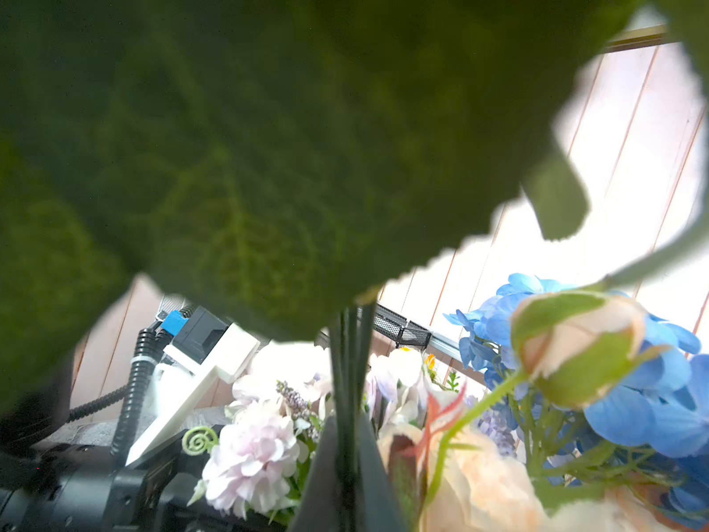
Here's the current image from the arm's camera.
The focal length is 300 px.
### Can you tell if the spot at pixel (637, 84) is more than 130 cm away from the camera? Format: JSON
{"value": false}

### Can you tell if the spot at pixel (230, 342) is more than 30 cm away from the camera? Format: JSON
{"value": false}

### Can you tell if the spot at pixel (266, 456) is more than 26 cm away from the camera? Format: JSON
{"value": false}

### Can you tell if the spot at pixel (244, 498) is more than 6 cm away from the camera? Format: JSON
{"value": true}

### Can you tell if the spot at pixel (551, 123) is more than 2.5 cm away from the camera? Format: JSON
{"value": true}

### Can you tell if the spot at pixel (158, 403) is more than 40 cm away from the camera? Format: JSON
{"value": false}

